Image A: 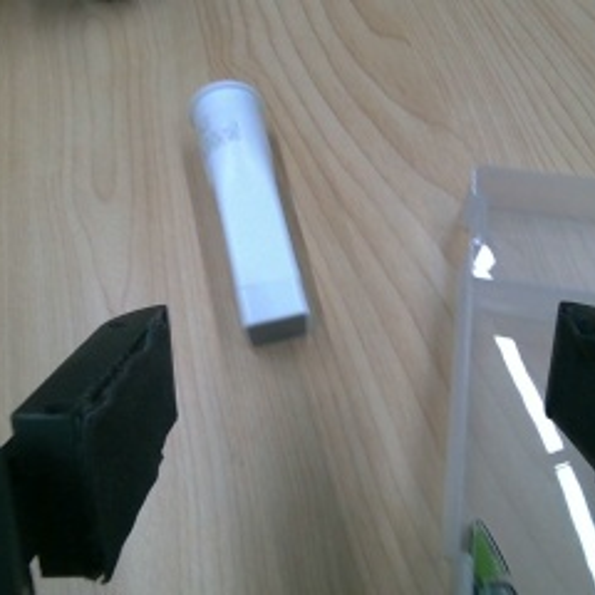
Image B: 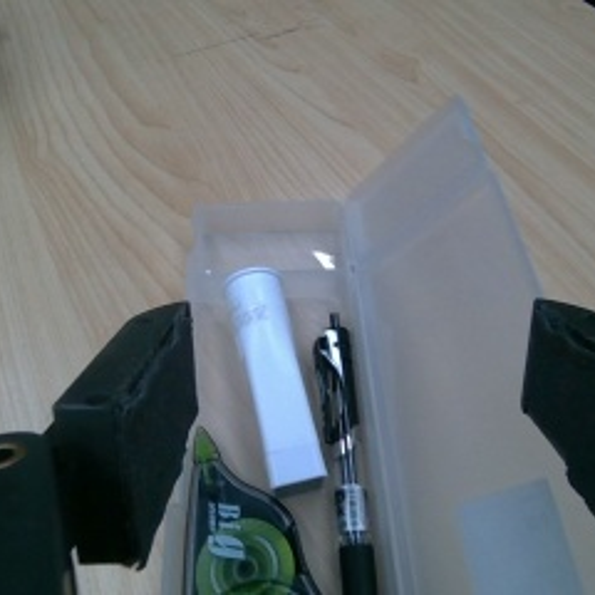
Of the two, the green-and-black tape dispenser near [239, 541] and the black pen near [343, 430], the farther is the black pen.
